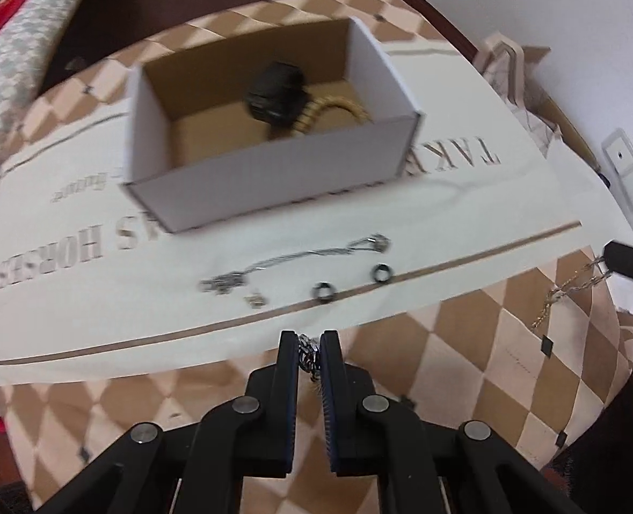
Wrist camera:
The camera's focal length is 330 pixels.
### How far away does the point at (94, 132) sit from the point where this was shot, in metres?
approx. 0.261 m

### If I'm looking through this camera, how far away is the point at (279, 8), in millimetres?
approx. 321 mm

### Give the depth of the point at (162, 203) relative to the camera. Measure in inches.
approx. 7.3 in

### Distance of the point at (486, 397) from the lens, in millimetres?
approx. 190 mm

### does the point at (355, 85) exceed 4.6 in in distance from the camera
yes

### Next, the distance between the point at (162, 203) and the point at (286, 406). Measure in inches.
approx. 6.1 in

